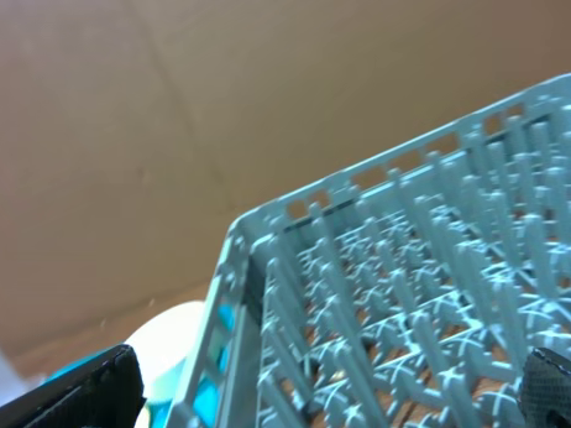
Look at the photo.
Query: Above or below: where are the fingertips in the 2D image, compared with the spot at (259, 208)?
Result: Below.
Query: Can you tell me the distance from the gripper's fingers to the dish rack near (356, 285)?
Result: 0.369 meters.
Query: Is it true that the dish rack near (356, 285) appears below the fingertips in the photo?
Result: No.
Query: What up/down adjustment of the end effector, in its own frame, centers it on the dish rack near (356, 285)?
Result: Down by 0.187 meters.
